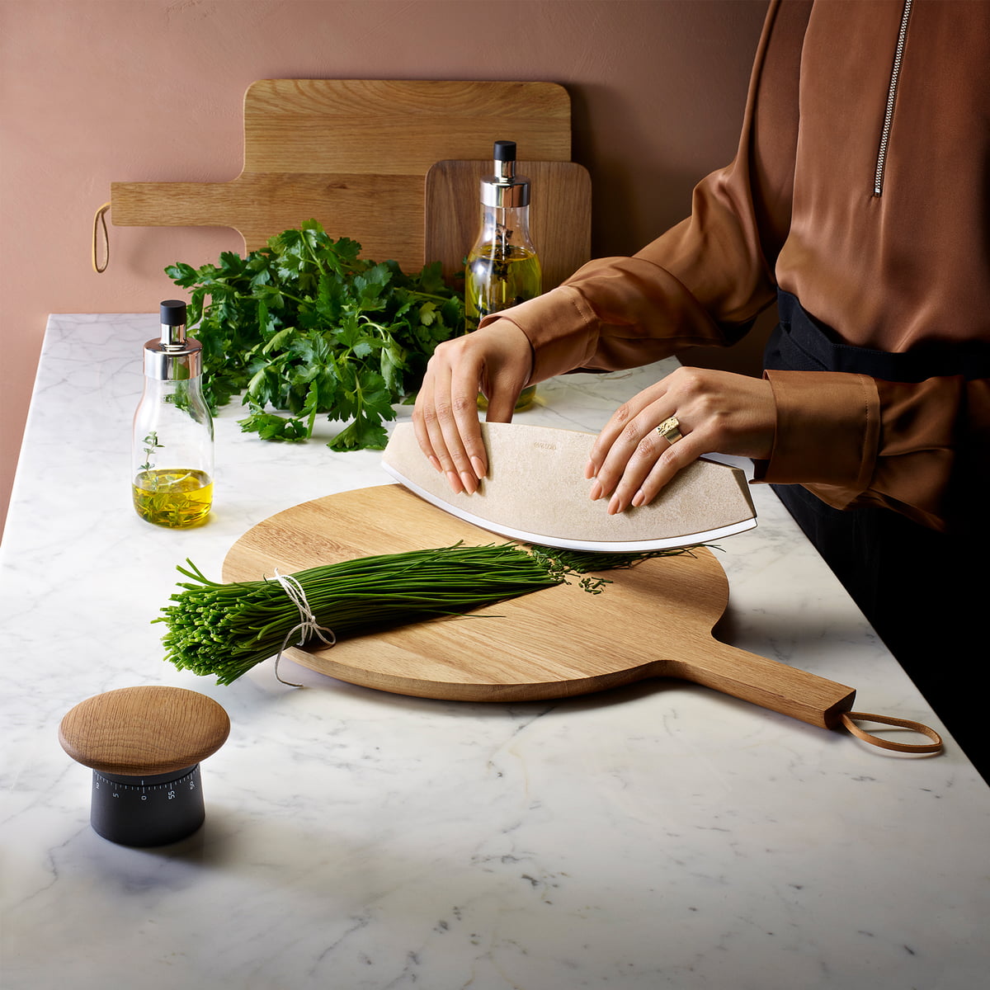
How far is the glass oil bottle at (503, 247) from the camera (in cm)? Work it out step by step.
Endpoints: (502, 139), (502, 311)
Actual size: about 25.2 cm
Size in the image = 311 - 139 = 172 px
Focal length: about 1080 px
Depth = focal length * actual size / size in the image = 1080 * 25.2 / 172 = 158.2 cm
